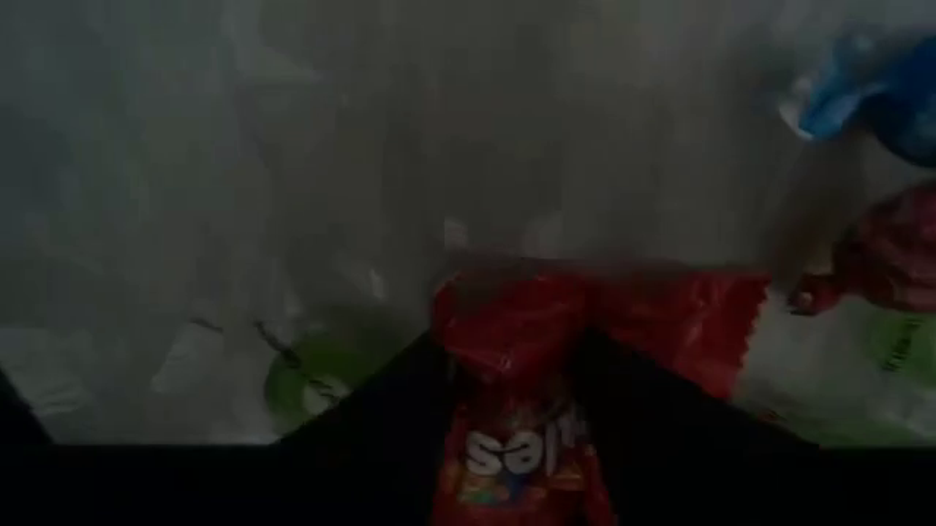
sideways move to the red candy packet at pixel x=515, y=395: left by 0.002 meters
